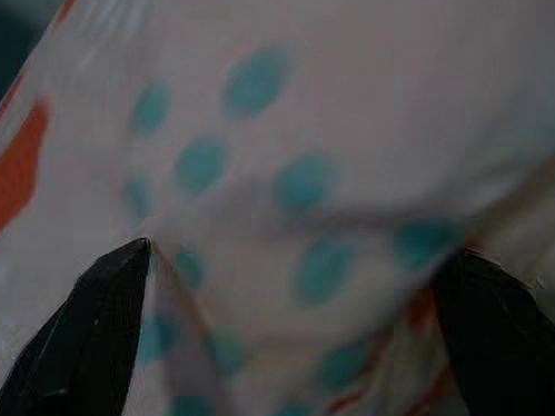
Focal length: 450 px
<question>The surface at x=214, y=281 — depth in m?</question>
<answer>That's 0.106 m.</answer>
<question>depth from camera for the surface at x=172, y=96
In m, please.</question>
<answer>0.108 m.</answer>
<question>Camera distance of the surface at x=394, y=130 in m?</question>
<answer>The camera is 0.079 m from the surface at x=394, y=130.</answer>
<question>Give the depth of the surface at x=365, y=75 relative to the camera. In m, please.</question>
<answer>Its depth is about 0.082 m.</answer>
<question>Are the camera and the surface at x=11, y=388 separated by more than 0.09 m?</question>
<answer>No</answer>
